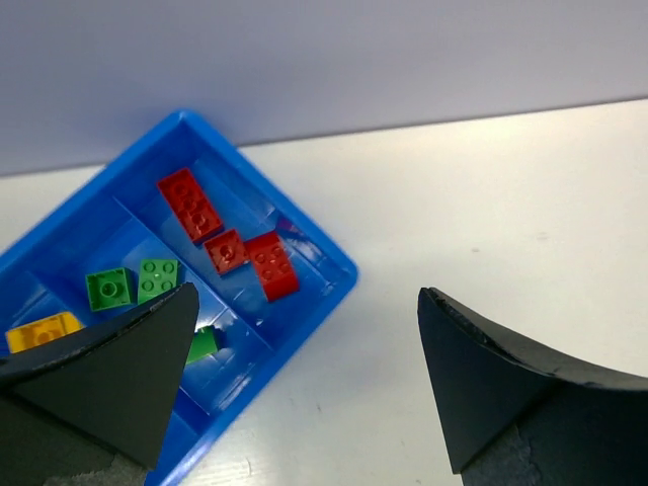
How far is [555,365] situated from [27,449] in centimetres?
9.7

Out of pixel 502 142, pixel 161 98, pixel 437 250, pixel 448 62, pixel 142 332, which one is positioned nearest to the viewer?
pixel 142 332

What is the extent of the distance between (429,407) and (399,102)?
29.6 centimetres

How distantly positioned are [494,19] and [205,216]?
11.00 inches

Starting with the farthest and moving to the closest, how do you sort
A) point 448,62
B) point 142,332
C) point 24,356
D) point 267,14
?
1. point 448,62
2. point 267,14
3. point 142,332
4. point 24,356

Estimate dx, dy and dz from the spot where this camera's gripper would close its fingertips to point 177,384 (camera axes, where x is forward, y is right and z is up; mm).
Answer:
(-19, -42, -28)

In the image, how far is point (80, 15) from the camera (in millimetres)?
218

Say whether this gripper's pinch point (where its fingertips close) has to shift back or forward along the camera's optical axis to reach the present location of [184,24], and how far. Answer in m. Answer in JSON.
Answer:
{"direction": "forward", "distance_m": 0.090}

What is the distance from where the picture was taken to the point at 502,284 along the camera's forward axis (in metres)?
0.41

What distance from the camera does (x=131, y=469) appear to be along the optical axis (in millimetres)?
100

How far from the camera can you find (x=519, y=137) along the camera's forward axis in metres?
0.45

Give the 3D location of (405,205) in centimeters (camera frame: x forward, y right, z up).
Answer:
(41.4, 8.6, 4.2)

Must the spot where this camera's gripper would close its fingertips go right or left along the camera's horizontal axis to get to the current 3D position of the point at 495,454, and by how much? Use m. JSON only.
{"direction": "right", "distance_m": 0.043}

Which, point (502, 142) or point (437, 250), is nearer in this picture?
point (437, 250)

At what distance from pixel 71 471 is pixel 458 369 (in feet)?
0.30

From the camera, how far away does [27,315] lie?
337 millimetres

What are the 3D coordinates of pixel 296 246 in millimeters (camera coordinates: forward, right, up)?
(375, -25, -1)

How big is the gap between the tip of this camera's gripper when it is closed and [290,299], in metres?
0.23

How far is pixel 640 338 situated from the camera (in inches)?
16.61

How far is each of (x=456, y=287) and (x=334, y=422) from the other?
7.05 inches

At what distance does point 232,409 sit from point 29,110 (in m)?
0.26

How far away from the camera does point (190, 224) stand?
14.00 inches

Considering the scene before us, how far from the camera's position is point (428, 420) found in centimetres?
37.7

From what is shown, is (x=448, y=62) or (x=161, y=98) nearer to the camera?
(x=161, y=98)

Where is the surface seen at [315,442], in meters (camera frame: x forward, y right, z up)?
(0.359, -0.007, -0.180)

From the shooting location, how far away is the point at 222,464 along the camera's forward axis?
346mm

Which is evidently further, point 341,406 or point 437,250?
point 437,250
